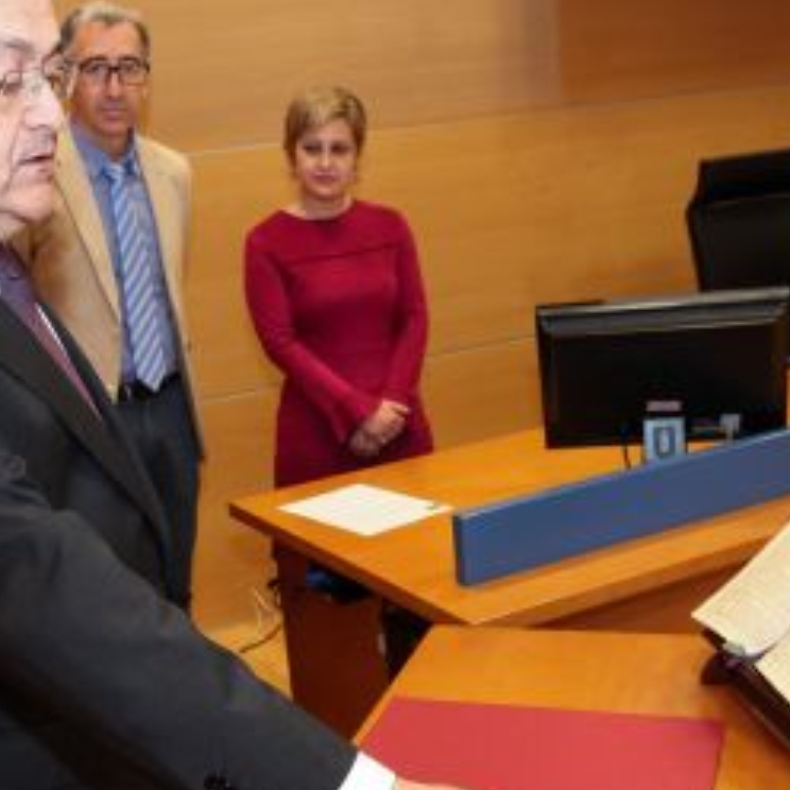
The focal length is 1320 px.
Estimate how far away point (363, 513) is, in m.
2.63
